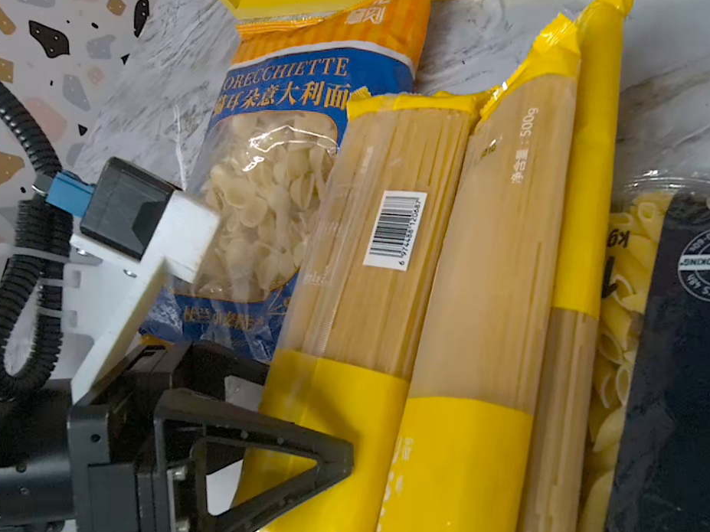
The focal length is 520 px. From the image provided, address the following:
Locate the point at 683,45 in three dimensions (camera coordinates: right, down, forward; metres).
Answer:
(0.177, -0.109, 0.270)

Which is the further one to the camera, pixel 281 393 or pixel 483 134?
pixel 281 393

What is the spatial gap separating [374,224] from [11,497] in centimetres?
18.3

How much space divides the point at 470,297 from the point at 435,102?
0.118 meters

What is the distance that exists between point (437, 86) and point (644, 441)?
26.6 cm

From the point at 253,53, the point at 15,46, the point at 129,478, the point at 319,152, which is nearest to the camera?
the point at 129,478

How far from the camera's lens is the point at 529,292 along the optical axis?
0.616ft

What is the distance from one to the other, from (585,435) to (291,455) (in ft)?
0.418

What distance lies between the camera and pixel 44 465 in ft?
0.677

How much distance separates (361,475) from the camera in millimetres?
221

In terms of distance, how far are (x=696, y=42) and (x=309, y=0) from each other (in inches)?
12.56

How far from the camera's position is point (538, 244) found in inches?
7.59

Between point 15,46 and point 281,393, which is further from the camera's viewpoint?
point 15,46

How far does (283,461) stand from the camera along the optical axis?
23.2cm

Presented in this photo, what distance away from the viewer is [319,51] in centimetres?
36.2

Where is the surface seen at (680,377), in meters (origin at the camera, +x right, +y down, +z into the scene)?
(0.112, 0.036, 0.162)

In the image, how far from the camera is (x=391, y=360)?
23.4cm

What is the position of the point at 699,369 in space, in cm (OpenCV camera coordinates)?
(11.7, 3.3, 15.9)

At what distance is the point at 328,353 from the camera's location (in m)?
0.248

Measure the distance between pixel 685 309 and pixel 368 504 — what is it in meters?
0.148

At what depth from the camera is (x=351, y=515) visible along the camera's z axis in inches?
8.57

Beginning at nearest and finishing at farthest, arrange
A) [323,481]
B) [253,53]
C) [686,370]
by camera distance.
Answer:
[686,370]
[323,481]
[253,53]

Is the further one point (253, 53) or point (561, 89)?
point (253, 53)
